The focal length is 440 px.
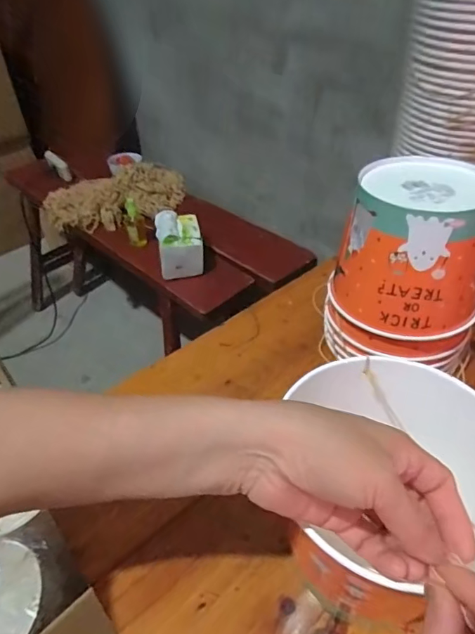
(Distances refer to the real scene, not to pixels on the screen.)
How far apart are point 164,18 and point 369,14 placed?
0.716 meters

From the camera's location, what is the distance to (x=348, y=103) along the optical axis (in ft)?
3.069

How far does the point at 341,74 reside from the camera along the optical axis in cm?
90.9

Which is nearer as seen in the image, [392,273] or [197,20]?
[392,273]

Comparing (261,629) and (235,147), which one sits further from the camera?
(235,147)

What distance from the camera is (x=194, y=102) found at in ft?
4.460

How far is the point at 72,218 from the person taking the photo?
3.791 feet

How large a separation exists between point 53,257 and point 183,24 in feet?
2.697

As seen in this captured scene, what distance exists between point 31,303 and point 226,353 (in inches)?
48.07

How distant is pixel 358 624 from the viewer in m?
0.330

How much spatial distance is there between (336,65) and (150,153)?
80.7 centimetres

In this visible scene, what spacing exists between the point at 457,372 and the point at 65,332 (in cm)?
139.4

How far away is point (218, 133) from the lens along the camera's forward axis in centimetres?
137.2

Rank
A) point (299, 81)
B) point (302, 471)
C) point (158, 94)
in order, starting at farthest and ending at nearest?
1. point (158, 94)
2. point (299, 81)
3. point (302, 471)

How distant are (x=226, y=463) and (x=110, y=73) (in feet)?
5.050

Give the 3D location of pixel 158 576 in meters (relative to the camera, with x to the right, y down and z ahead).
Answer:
(-0.064, 0.211, 0.359)

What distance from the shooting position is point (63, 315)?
5.181ft

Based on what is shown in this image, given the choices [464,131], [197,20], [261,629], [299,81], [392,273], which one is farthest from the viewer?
[197,20]

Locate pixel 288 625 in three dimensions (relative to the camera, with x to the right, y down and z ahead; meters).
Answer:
(0.038, 0.231, 0.330)

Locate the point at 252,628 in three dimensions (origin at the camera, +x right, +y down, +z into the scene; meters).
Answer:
(0.011, 0.233, 0.330)

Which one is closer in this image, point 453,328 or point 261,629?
point 261,629

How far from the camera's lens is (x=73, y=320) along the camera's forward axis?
5.256 feet

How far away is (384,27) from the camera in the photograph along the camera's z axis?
789mm
